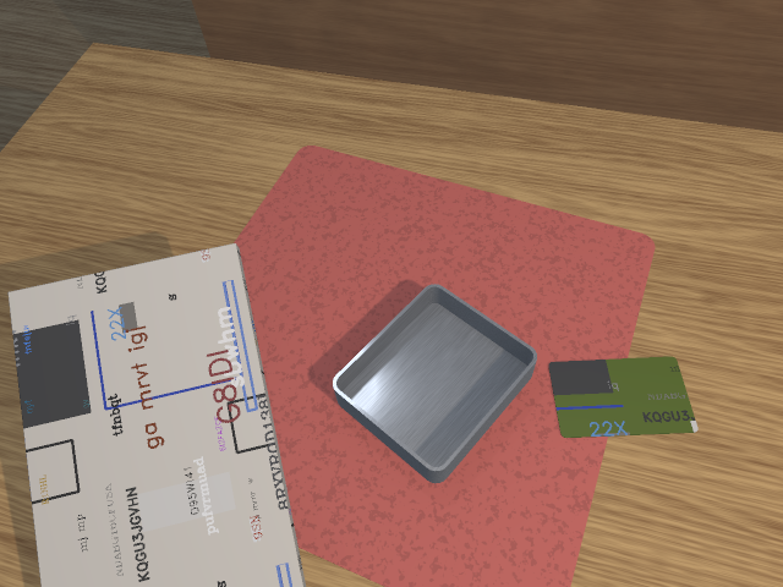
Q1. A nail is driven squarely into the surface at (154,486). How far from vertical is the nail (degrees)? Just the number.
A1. 21

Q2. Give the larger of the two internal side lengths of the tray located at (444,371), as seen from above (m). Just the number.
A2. 0.101

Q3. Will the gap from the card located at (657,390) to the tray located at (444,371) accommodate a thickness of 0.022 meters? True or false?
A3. False

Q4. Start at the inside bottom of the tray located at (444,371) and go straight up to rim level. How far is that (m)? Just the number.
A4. 0.021

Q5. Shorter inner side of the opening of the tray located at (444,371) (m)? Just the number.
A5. 0.087

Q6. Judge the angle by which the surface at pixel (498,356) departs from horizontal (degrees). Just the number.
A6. 1

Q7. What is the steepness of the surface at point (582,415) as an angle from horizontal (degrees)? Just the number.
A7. 0

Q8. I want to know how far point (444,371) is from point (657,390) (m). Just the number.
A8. 0.139

